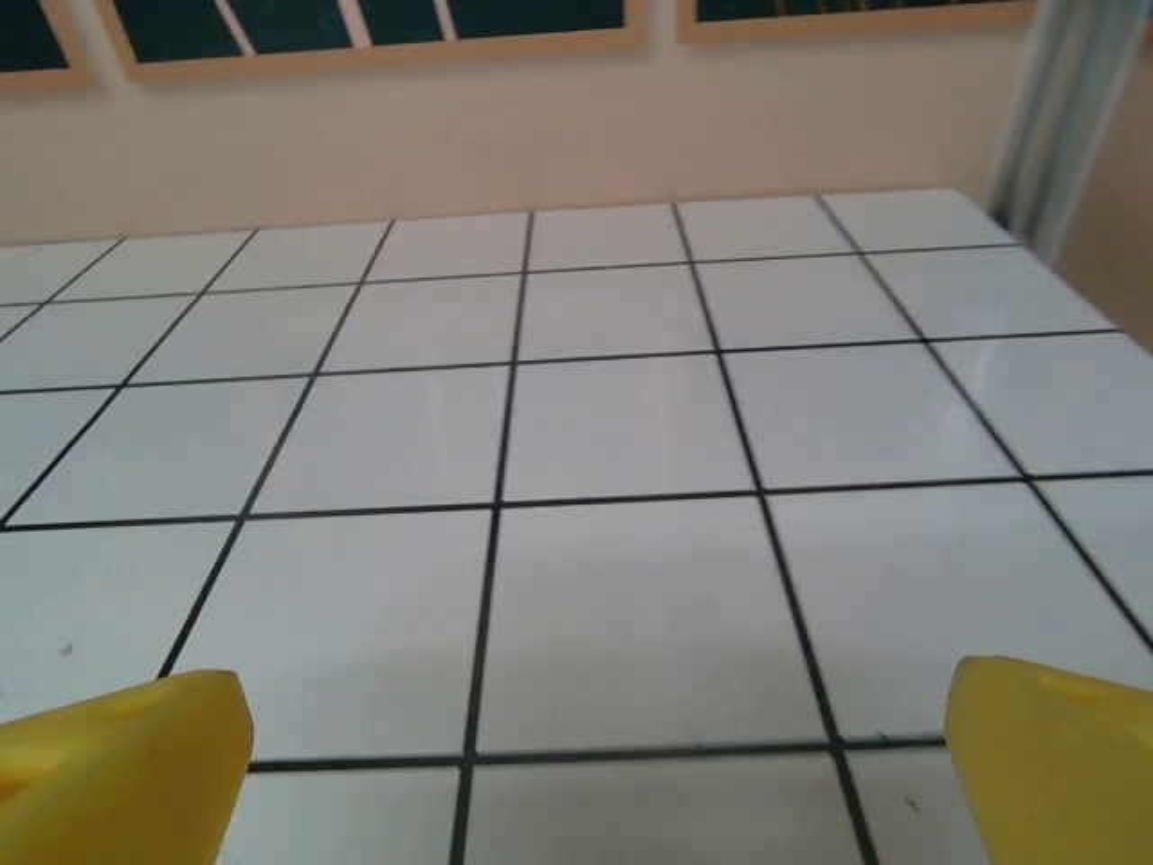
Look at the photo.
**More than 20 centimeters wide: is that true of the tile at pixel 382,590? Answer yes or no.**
No.

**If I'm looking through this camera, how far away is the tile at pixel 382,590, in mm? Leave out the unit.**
242

